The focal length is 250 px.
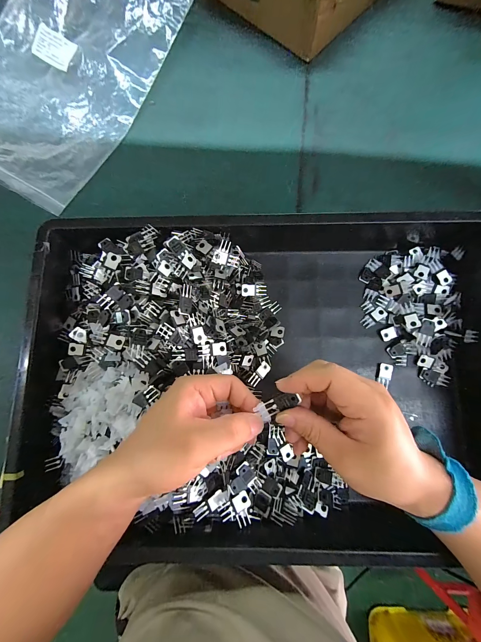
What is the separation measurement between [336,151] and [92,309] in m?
0.424

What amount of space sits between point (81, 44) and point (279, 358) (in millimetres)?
599

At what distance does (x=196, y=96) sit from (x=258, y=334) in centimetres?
40.8

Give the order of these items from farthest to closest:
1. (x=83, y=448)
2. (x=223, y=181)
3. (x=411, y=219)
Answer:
1. (x=223, y=181)
2. (x=411, y=219)
3. (x=83, y=448)

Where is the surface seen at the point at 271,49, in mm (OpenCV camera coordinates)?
(51, -456, 417)

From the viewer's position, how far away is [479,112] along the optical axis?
39.7 cm

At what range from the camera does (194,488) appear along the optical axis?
27.0 cm

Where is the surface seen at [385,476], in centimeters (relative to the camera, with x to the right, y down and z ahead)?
(10.2, 10.9, 17.4)

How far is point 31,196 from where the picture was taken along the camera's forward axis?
1.243 feet

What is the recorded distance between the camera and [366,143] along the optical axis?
1.278 feet

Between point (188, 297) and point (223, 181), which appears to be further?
point (223, 181)

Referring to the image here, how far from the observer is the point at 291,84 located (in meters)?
0.410

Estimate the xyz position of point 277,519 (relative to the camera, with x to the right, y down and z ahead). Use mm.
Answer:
(41, 220, 276)

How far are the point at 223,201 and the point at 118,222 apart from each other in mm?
163

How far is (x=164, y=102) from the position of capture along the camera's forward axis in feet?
1.348

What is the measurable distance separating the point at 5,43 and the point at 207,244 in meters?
0.548

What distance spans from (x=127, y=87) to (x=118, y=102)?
0.027 metres

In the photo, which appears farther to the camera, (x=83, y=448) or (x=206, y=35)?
(x=206, y=35)

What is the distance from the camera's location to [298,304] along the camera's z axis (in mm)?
350

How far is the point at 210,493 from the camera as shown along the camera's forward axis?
0.894 feet

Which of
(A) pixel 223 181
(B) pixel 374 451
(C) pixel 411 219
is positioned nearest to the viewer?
(B) pixel 374 451

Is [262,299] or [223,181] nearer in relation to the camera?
[262,299]

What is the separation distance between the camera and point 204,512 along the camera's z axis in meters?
0.266
